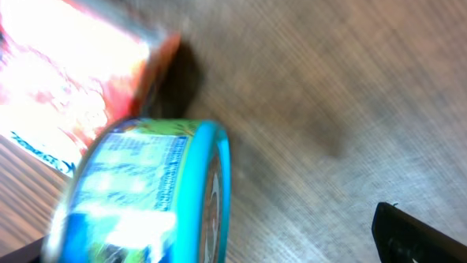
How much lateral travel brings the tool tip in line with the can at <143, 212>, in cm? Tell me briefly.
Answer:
The lateral offset of the can at <143, 212> from the gripper fingertips is 2.5 centimetres left.
